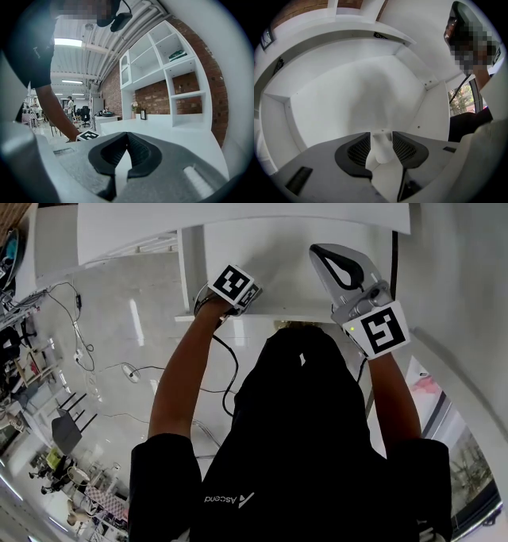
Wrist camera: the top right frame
**Which is the closer of the two, point (339, 126) or point (358, 147)?**
point (358, 147)

**What depth does the camera see point (380, 91) at (cm)? Digits only.**
17.2

**Could you check if point (355, 121) is closer to the camera than 6.3 cm? Write 1 for yes and 0 for no.**
0

**What's the camera depth reading for point (341, 73) (cm)? Digits only.**
13.8

**Identify the one closer to the camera: point (403, 130) or point (408, 80).**
point (403, 130)

**Distance from point (355, 121) to point (339, 126) (cm)? Digits only.**
3.9

